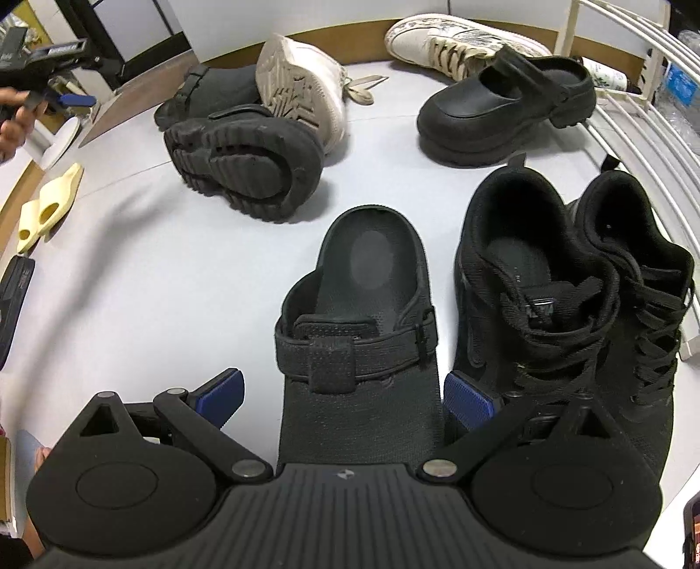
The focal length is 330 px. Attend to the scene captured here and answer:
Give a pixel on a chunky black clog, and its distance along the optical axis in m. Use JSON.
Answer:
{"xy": [502, 104], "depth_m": 0.282}

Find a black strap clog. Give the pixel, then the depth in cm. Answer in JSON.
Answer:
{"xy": [362, 332], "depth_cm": 18.8}

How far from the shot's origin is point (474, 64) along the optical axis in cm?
37.3

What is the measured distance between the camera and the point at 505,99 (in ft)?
0.914

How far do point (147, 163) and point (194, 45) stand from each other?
253mm

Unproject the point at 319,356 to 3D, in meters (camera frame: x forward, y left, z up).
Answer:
(0.181, 0.017, -0.034)

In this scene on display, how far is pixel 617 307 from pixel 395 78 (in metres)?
0.503

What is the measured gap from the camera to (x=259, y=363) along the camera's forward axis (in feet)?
0.950

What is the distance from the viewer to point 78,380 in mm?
319

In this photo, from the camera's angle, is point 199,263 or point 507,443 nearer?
point 507,443

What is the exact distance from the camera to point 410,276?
262 mm

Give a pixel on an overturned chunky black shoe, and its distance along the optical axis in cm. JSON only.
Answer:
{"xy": [249, 171], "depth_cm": 30.2}

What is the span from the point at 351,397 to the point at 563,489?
0.147 metres

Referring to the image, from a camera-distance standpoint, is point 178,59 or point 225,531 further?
point 178,59

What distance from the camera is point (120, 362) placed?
319mm

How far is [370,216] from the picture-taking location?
292 mm

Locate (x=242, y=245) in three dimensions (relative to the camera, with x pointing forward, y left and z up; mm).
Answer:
(353, 121, 57)

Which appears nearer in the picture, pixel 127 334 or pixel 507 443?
pixel 507 443

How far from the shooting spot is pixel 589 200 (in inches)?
7.88

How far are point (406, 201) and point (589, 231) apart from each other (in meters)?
0.194

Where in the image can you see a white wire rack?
[634, 114]
